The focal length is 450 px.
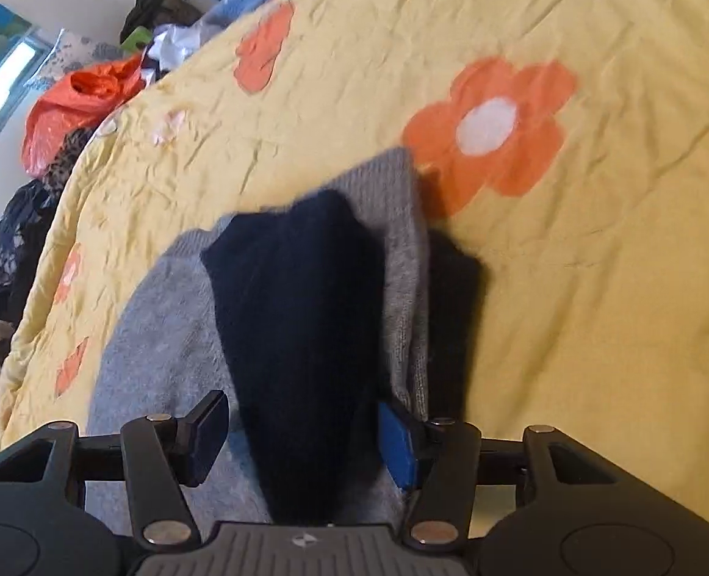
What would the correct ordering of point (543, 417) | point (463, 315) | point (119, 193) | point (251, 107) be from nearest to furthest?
point (543, 417), point (463, 315), point (251, 107), point (119, 193)

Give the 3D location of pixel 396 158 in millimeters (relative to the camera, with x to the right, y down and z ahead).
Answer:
(18, -54, 184)

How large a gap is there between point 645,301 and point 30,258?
933 mm

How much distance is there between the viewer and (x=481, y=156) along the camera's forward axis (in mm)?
195

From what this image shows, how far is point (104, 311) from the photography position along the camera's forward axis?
0.394m

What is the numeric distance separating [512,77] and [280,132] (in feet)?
0.605

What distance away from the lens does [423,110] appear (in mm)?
235

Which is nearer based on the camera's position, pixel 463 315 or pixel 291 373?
pixel 291 373

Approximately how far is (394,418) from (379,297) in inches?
1.98

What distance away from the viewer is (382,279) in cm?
15.0

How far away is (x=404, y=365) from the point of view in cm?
13.5

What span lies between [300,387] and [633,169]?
143 mm

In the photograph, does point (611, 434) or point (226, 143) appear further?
point (226, 143)

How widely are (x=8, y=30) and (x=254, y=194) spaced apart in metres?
2.558

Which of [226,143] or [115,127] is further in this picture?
[115,127]

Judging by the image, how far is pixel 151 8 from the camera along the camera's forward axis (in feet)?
6.519

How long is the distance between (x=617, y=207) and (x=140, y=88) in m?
0.895

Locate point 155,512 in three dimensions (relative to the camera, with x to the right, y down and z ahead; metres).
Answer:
(-0.029, 0.034, 0.058)

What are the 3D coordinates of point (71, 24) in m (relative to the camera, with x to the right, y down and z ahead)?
(-1.580, -1.548, 1.915)

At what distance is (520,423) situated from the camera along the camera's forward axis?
0.136 meters

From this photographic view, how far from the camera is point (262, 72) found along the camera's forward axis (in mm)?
395

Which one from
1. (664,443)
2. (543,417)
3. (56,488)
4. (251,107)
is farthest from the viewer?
(251,107)

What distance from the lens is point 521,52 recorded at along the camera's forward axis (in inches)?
8.03
